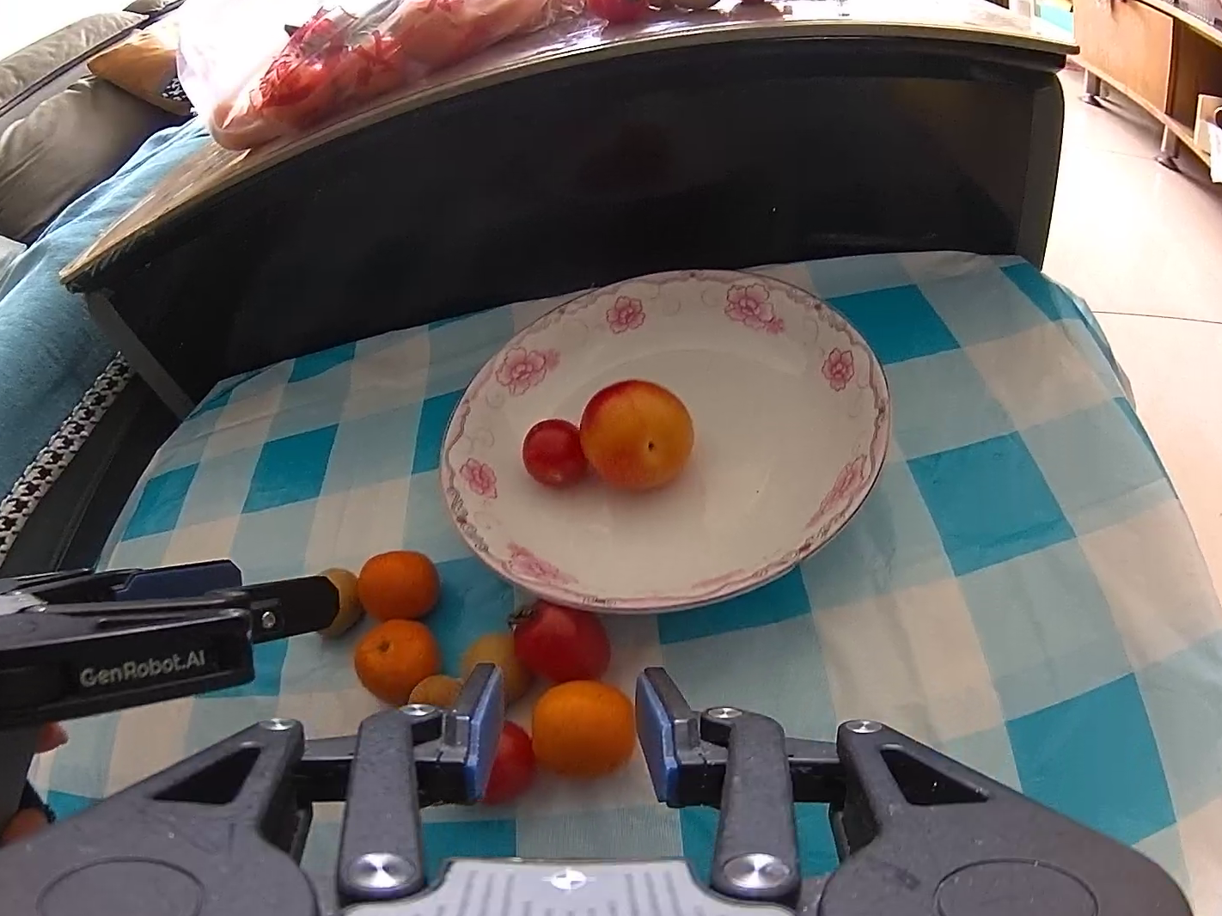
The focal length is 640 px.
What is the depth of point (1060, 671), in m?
0.164
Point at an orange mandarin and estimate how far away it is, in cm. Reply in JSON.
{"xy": [584, 728], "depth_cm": 19.0}
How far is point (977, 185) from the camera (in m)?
0.249
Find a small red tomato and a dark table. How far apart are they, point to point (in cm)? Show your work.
Small red tomato: at (553, 450), depth ≈ 25.9 cm
Dark table: at (561, 160), depth ≈ 28.2 cm
Gap across the image ≈ 15.3 cm
Depth gap = 28.2 − 25.9 = 2.3 cm
Total distance = √(gap across the image² + depth gap²) = √(15.3² + 2.3²) = 15.5 cm
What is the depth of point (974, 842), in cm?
5.4
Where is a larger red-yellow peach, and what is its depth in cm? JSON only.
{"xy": [638, 434], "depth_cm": 23.4}
